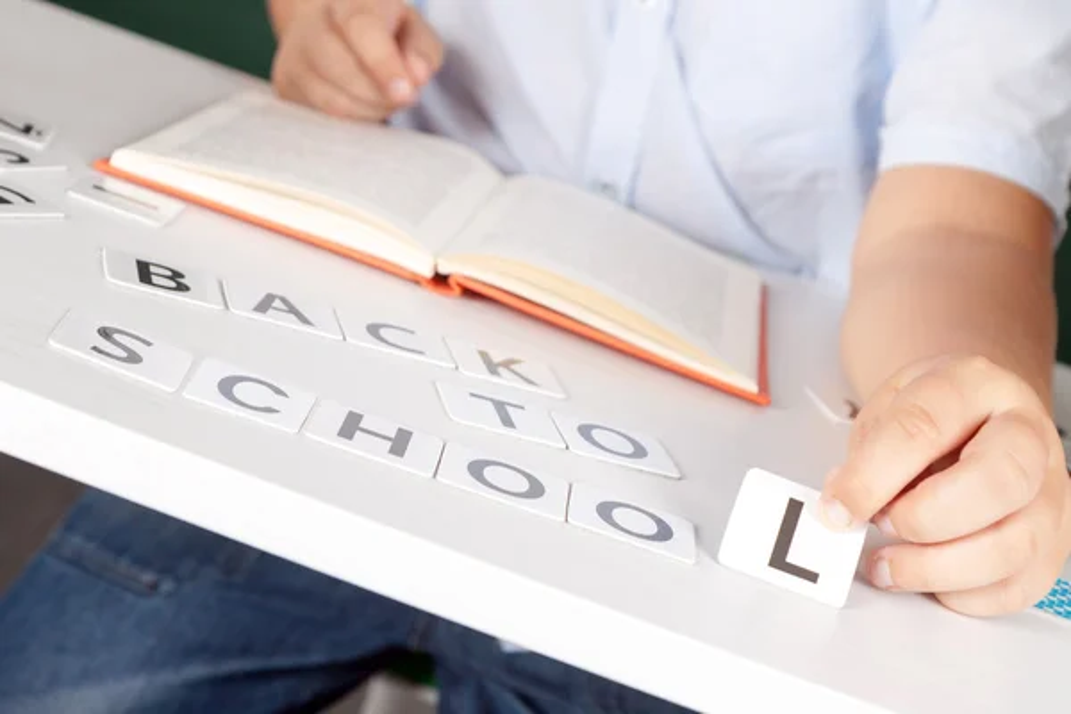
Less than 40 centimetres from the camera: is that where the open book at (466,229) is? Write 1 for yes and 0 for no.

0

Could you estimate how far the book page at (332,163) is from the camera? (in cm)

62.1 centimetres

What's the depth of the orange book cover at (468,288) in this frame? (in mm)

591 millimetres

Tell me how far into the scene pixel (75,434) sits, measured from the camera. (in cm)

45.3 centimetres

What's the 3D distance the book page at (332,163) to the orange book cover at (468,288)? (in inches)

3.0 inches

